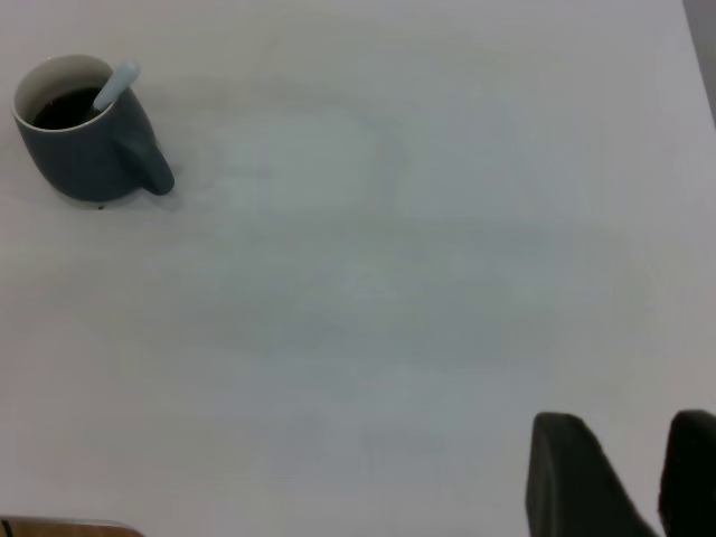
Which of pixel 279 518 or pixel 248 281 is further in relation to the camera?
pixel 248 281

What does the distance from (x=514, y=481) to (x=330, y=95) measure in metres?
0.371

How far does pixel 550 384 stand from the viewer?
0.498 meters

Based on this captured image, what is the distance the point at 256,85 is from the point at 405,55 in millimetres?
146

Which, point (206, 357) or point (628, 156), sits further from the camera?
point (628, 156)

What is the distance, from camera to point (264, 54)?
652mm

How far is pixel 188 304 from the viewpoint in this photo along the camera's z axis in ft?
1.711

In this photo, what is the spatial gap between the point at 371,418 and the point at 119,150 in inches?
10.85

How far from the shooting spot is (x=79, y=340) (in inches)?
19.88

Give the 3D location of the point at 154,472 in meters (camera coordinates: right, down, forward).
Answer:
(-0.132, 0.133, 0.460)

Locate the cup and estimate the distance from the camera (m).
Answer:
(84, 158), 0.510 m

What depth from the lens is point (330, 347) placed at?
50.7 centimetres

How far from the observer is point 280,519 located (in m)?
0.447

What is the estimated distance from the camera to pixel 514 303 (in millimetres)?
529

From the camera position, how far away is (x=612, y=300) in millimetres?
533

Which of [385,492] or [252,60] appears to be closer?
[385,492]

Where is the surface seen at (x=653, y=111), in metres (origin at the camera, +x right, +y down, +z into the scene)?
(0.276, -0.149, 0.629)

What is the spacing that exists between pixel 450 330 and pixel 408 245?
0.080 metres
